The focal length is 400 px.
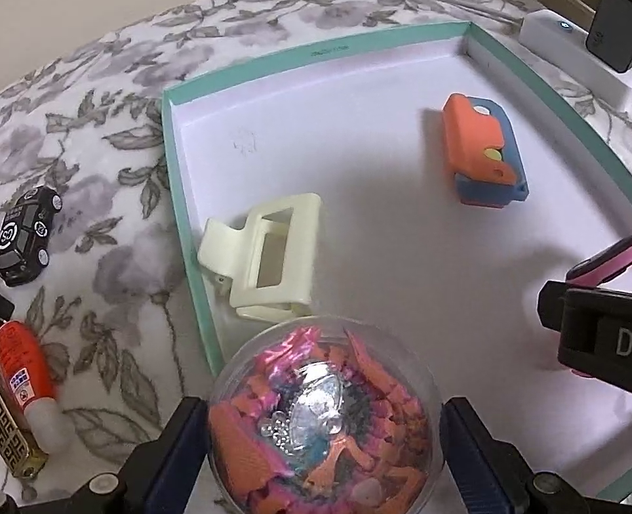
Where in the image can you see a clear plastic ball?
(324, 433)

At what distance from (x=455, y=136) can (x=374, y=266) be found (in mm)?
83

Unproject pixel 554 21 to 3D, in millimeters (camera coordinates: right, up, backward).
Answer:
(203, 211, -261)

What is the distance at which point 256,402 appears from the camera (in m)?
0.102

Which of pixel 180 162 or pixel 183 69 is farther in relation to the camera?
pixel 183 69

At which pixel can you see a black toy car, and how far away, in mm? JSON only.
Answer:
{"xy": [26, 236], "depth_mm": 195}

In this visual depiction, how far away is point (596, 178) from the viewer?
0.193 metres

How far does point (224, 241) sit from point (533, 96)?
214mm

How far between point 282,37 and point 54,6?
30.1cm

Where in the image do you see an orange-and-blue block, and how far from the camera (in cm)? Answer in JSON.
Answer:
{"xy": [482, 151], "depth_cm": 18.6}

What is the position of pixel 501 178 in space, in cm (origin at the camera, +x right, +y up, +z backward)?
(8.8, 3.9, -17.6)

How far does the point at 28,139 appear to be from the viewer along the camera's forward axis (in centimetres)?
27.7

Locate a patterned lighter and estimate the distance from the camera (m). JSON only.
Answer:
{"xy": [0, 420], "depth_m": 0.143}

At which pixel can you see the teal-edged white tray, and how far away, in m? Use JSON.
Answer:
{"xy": [324, 52], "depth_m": 0.245}

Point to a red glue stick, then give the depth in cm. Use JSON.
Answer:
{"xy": [26, 381], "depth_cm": 15.0}

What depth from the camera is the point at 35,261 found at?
198mm

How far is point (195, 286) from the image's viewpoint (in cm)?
15.4

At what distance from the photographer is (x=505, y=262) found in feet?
0.579

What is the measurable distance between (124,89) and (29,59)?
9.22 inches

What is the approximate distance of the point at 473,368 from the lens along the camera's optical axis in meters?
0.153

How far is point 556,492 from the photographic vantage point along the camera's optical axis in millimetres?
61

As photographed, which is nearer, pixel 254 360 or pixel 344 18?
pixel 254 360

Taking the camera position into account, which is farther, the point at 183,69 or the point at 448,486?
the point at 183,69
